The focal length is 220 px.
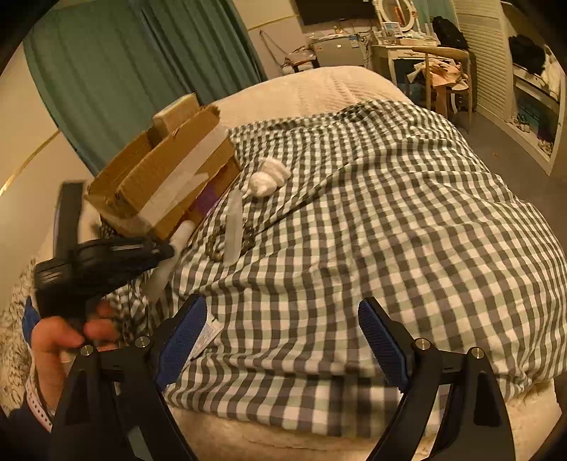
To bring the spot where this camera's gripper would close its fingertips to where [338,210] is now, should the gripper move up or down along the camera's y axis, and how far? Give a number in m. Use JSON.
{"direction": "up", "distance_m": 0.068}

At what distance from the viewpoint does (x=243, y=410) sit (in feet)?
0.388

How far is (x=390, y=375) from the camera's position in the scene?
6.7 cm

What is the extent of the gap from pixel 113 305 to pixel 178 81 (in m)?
2.507

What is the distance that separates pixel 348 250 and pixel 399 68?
1.969 metres

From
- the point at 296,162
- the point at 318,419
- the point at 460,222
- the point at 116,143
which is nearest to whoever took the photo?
the point at 318,419

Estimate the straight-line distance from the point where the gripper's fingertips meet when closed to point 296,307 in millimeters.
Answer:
67

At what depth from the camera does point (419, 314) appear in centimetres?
12.6

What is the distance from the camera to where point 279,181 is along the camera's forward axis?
0.318 metres

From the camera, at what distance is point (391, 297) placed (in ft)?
0.488

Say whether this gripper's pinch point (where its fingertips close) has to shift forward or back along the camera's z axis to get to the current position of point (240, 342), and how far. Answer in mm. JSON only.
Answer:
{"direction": "forward", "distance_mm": 62}

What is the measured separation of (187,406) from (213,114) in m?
0.353

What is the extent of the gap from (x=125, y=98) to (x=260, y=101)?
58.46 inches

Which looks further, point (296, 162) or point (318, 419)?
point (296, 162)

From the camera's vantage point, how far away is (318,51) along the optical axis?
4.226 ft

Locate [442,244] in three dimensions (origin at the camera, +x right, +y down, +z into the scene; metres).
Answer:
(0.131, 0.006, 0.145)

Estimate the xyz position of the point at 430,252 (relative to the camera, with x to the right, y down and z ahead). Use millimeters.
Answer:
(120, 13, 148)

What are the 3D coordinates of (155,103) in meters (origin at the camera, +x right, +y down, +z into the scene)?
(-1.153, -1.201, 1.445)

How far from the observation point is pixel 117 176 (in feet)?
1.157

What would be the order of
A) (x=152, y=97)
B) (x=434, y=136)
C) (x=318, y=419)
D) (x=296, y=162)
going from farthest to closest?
(x=152, y=97) > (x=296, y=162) > (x=434, y=136) > (x=318, y=419)

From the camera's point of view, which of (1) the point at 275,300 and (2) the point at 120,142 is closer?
(1) the point at 275,300

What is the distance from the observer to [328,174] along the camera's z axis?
0.989 feet

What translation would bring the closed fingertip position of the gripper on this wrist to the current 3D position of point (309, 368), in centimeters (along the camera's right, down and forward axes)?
(1.8, 5.6, 0.4)

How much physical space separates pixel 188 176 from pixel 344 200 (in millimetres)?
195

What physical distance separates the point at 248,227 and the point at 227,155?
0.125 m

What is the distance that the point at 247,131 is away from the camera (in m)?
0.455

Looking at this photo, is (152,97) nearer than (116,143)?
No
